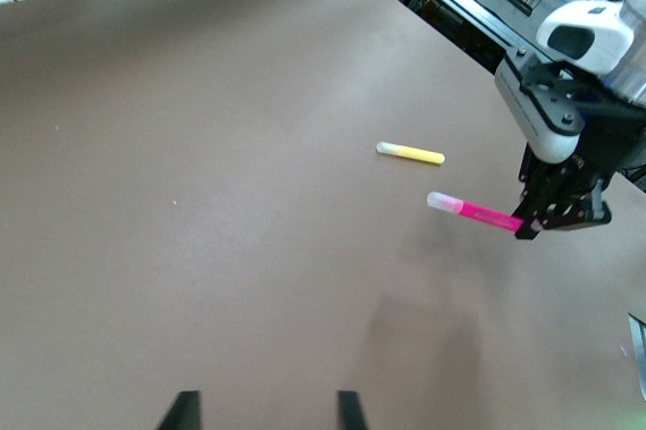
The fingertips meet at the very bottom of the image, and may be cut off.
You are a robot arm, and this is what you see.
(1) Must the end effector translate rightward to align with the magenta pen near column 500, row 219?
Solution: yes
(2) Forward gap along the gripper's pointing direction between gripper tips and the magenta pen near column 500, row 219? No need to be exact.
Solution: ~29 centimetres
